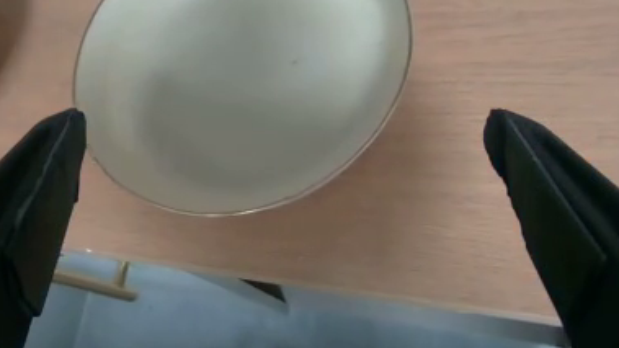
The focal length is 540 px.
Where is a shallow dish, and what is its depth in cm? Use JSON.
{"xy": [244, 54], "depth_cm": 26.4}
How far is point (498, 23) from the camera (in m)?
0.236
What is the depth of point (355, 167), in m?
0.226
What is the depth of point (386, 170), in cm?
22.2
